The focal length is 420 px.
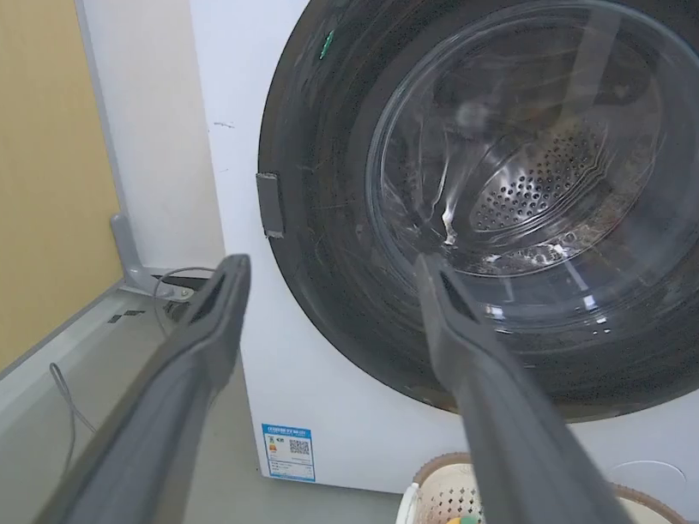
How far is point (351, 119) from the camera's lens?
37.4 centimetres

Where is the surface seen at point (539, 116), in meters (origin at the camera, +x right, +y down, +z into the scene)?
(0.180, -0.138, 0.393)

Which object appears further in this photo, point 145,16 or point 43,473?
point 145,16

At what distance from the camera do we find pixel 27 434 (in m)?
0.769

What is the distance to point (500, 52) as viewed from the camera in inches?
14.12

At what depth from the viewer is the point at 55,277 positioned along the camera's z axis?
0.899 metres

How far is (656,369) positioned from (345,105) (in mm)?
388

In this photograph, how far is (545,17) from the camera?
33.0 centimetres

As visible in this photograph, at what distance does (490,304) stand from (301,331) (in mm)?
217

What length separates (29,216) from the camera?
32.24 inches

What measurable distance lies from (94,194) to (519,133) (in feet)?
3.166

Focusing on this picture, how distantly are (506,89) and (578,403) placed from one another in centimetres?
32.5

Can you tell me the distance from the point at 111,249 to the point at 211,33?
862 millimetres

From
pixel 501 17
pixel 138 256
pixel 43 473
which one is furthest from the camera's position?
pixel 138 256

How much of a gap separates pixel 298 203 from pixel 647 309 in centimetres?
34.7

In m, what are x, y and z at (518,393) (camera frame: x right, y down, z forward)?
(0.025, 0.020, 0.065)

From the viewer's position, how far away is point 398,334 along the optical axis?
0.451 metres

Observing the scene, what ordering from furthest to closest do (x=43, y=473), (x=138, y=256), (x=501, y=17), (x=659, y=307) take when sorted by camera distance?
(x=138, y=256) → (x=43, y=473) → (x=659, y=307) → (x=501, y=17)

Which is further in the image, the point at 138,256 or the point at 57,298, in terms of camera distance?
the point at 138,256

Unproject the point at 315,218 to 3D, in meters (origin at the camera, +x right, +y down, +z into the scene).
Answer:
(-0.034, -0.042, 0.404)

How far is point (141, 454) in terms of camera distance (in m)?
0.061

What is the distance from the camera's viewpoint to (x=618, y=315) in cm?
41.6
